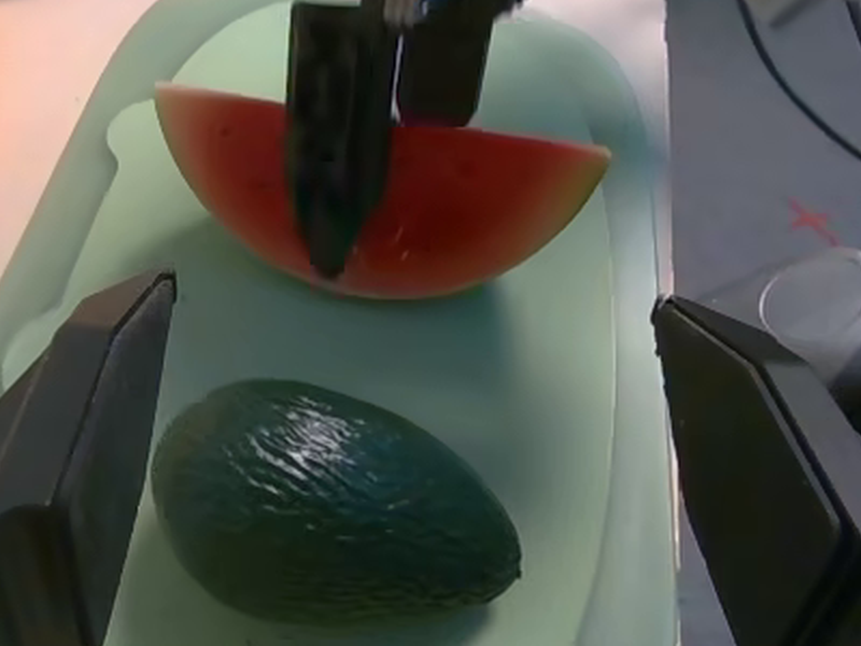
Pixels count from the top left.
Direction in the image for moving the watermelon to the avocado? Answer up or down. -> down
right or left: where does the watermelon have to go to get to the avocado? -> left
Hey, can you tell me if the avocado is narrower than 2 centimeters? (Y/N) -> N
